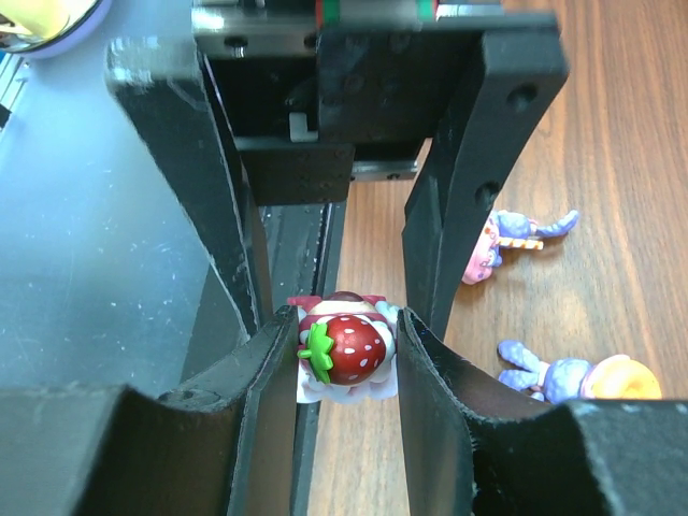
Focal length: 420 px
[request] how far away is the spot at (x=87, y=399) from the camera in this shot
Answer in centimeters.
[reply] 3.4 cm
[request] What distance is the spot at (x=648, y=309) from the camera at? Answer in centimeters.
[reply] 30.3 cm
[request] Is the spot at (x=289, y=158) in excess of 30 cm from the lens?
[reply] No
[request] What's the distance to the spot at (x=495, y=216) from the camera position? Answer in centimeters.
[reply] 31.3 cm
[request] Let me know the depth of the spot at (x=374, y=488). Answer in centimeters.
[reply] 30.6 cm
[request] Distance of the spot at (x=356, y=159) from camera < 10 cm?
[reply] No
